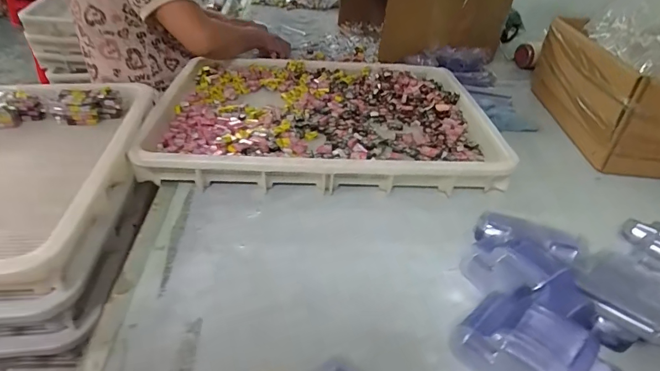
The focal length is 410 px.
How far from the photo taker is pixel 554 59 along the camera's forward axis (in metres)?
1.041

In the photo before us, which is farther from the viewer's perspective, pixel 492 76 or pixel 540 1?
pixel 540 1

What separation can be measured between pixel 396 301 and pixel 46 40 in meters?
1.412

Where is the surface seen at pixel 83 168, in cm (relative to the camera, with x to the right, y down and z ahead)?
(-38.6, -2.6, 64.8)

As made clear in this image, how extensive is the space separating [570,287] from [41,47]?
158.5 cm

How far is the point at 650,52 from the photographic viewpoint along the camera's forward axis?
78.8 cm

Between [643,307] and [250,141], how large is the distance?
605 mm

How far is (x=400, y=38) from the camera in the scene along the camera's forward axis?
1.270 metres

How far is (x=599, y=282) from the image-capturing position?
18.28 inches

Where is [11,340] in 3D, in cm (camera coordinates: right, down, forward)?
(-38.0, 18.6, 49.3)

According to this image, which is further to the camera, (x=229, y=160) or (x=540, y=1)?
(x=540, y=1)

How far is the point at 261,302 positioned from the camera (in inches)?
19.68

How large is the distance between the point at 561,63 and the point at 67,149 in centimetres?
106.8

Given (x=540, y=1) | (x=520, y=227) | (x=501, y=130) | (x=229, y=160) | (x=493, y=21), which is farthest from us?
(x=540, y=1)

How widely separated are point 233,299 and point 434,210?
1.105 feet

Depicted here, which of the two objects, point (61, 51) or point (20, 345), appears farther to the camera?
point (61, 51)

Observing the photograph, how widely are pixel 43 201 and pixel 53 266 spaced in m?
0.180

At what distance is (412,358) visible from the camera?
0.438 meters

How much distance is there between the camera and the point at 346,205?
66.8cm

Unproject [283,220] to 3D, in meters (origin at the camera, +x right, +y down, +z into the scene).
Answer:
(-0.070, 0.052, 0.627)

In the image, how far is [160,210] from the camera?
2.113ft

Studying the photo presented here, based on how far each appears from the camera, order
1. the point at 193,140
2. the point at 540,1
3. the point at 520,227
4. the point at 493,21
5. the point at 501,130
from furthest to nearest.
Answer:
1. the point at 540,1
2. the point at 493,21
3. the point at 501,130
4. the point at 193,140
5. the point at 520,227

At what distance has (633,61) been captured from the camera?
0.825m
